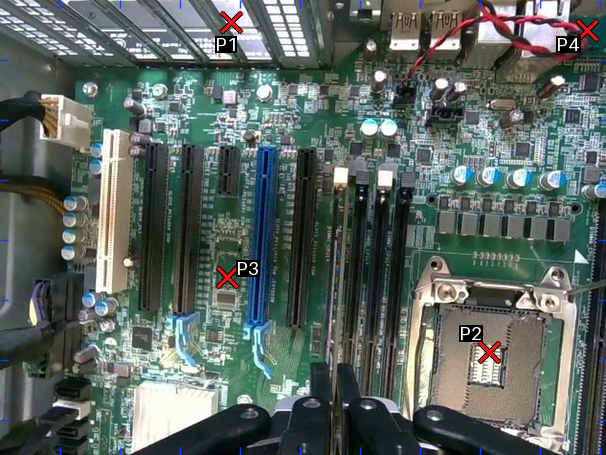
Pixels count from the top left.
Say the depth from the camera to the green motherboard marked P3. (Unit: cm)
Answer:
about 20.2 centimeters
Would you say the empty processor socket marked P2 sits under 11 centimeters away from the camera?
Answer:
no
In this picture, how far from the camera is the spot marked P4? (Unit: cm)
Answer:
about 16.9 centimeters
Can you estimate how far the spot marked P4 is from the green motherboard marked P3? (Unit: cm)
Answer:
about 20.6 centimeters
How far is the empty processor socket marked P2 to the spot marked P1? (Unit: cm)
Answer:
about 19.4 centimeters
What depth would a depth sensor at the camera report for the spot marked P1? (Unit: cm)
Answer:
about 15.8 centimeters
